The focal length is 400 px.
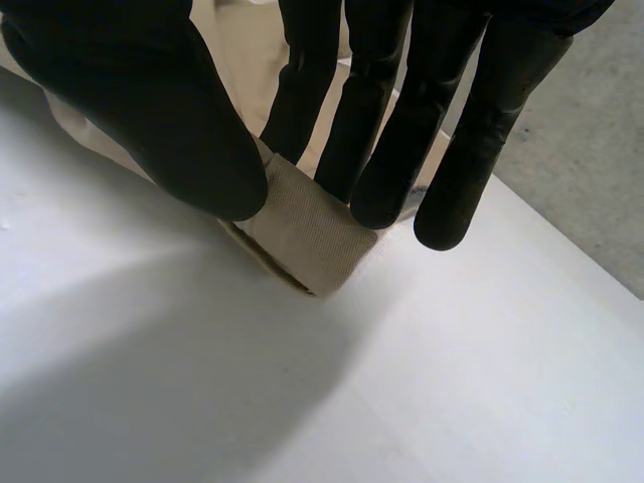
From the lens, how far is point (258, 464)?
0.129 m

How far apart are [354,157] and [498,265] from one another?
10.39 inches

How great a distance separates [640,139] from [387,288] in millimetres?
500

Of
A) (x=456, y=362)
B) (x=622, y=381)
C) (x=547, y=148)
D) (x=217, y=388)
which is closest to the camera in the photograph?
(x=217, y=388)

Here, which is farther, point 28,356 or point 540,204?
point 540,204

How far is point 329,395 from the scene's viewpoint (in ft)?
0.529

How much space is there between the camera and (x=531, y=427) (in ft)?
0.702

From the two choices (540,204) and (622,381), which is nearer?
(622,381)

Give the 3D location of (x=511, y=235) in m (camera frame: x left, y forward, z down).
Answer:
(-0.216, 0.441, -0.003)

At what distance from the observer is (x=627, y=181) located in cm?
53.4

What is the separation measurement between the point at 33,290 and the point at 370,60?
13.6 cm

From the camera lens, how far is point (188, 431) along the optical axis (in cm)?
12.5

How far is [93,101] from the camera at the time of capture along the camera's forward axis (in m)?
0.060

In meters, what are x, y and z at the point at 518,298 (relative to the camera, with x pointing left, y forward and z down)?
(-0.165, 0.325, 0.050)

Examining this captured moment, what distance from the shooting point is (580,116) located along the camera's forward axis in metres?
0.546

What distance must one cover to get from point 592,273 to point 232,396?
0.528 meters

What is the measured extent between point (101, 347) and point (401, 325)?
148 mm

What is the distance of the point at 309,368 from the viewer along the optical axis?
16.5 cm

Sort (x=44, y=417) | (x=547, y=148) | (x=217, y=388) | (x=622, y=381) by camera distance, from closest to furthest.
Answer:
(x=44, y=417) < (x=217, y=388) < (x=622, y=381) < (x=547, y=148)

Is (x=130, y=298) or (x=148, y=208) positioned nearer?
(x=130, y=298)

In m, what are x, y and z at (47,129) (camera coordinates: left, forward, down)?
(0.124, 0.180, -0.050)

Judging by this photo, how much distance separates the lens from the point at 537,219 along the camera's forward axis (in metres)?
0.558

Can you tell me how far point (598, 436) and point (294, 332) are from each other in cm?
21.1
